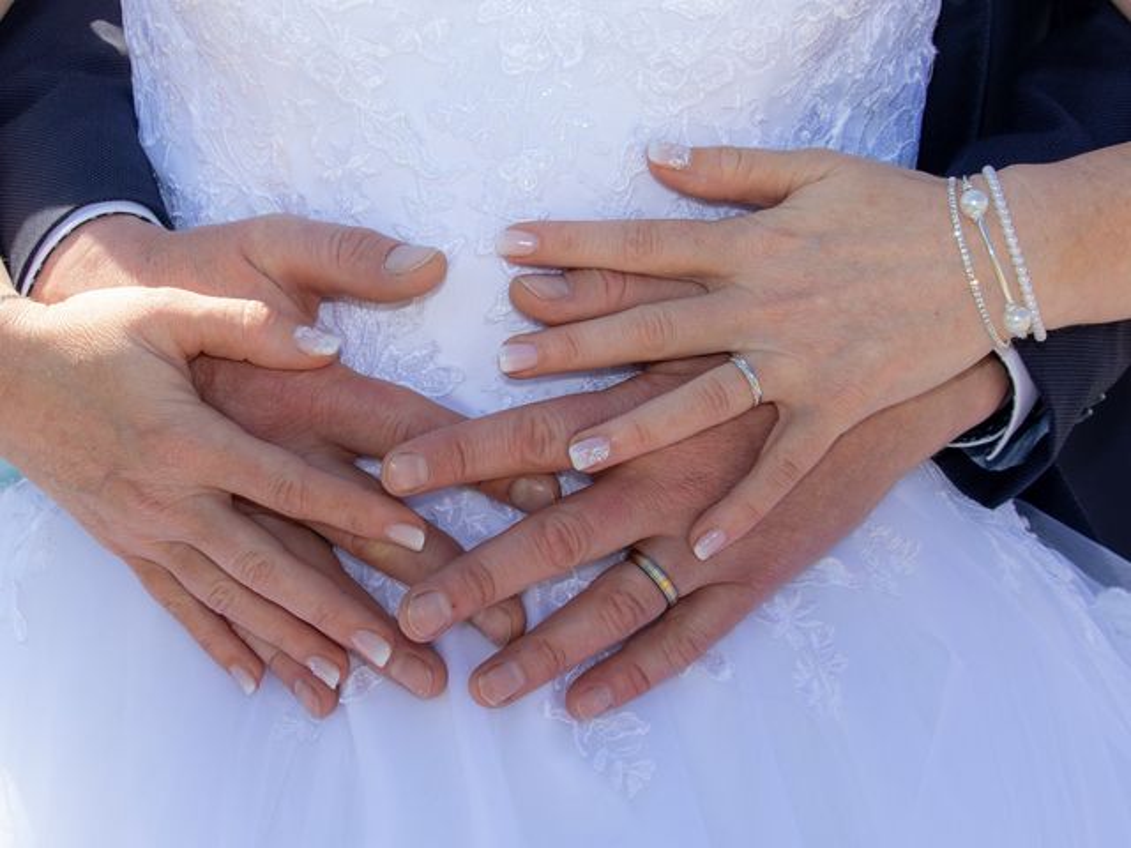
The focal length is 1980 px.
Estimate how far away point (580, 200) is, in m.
0.690
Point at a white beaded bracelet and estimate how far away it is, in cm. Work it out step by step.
Position in the image: (971, 271)
Opposite edges: (948, 179), (999, 352)
Size in the image = sqrt((999 - 948)**2 + (352 - 179)**2) = 180 px
True size ~ 6.3 cm
Depth = focal length * true size / size in the image = 1980 * 6.3 / 180 = 69.3 cm
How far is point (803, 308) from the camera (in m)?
0.668
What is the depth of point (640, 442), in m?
0.655
